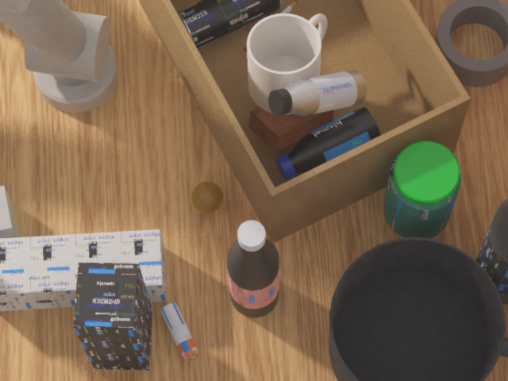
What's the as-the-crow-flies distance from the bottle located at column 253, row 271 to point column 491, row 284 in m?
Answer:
Approximately 0.28 m.
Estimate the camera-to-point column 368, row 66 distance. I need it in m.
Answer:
Maybe 1.90 m.
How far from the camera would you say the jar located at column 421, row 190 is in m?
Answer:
Approximately 1.70 m.
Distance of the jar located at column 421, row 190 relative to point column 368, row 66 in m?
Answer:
That's roughly 0.26 m.
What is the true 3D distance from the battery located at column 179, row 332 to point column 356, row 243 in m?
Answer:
The distance is about 0.25 m.
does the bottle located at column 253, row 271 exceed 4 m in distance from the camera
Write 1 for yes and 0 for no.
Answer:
0
